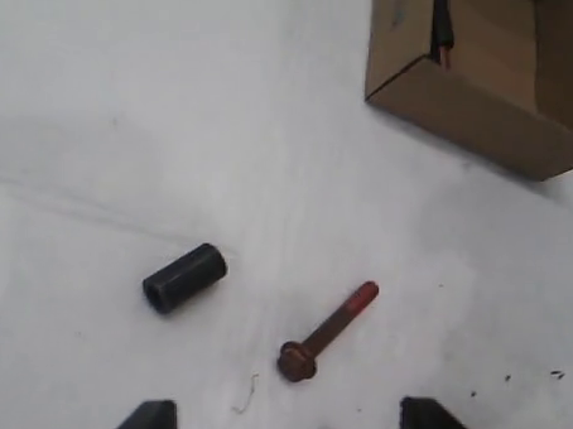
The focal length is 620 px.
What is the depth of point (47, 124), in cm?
26.7
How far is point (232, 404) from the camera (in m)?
0.280
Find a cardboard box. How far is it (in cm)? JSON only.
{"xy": [495, 76], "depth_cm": 42.4}
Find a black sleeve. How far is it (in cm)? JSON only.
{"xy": [184, 278], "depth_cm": 26.6}
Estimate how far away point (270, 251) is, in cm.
30.9
